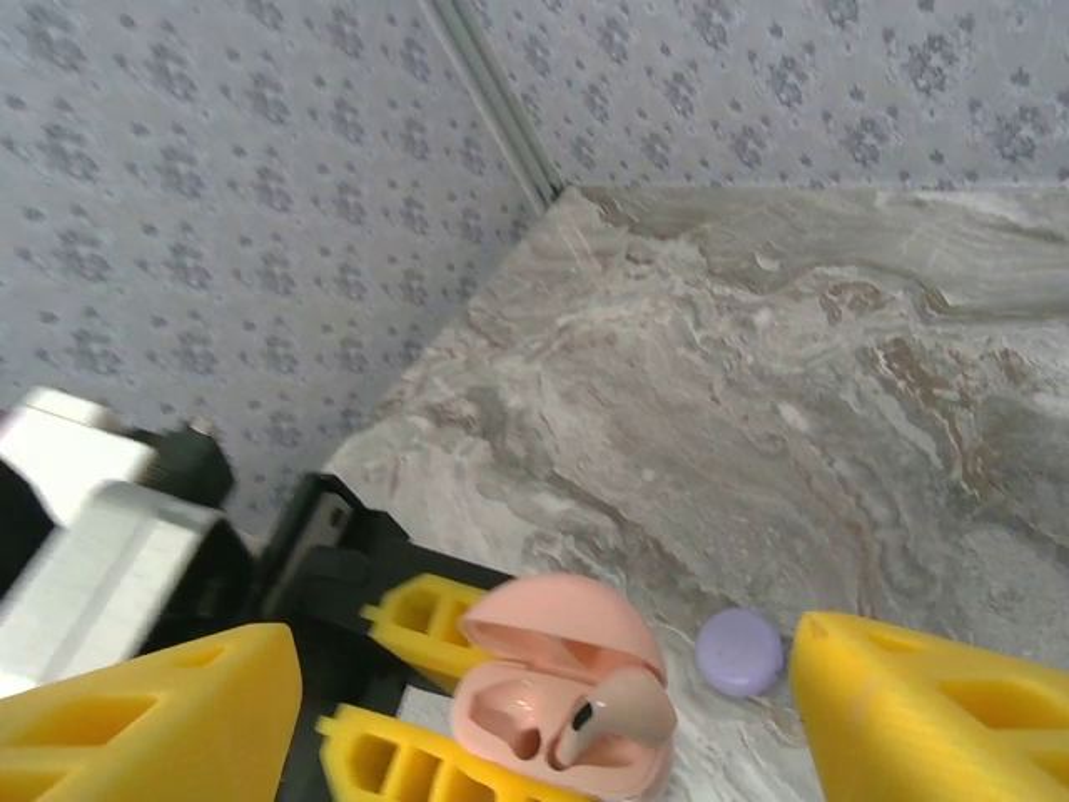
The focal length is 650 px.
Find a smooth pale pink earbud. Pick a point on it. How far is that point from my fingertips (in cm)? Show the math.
Where the fingertips would meet: at (544, 648), depth: about 9.3 cm
Smooth pale pink earbud: at (628, 705), depth: about 12.4 cm
Ahead = object depth - fingertip depth = 12.4 - 9.3 = 3.1 cm
Right of the fingertips: about 1.7 cm
Down from the fingertips: about 2.3 cm
Distance = sqrt(ahead^2 + right^2 + down^2) = sqrt(3.1^2 + 1.7^2 + 2.3^2) = 4.2 cm
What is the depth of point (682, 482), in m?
0.48
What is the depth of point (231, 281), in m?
0.67
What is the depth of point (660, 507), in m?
0.48
